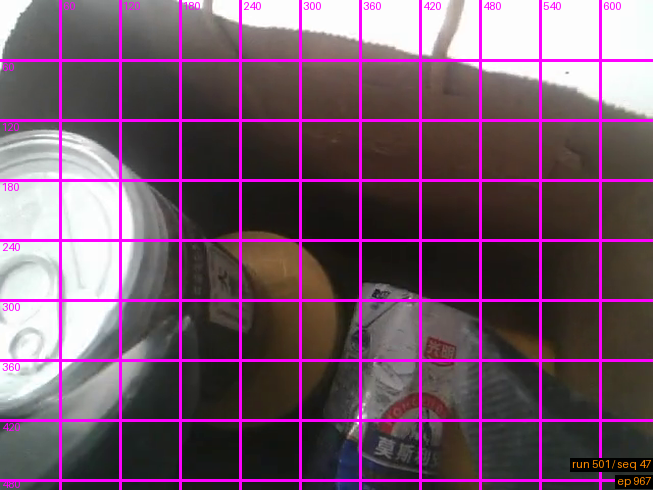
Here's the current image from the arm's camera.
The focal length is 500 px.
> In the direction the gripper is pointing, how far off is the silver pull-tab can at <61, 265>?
0.7 centimetres.
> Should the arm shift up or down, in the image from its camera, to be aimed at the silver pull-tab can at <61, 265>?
Up.
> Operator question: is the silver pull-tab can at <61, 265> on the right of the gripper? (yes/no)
No.
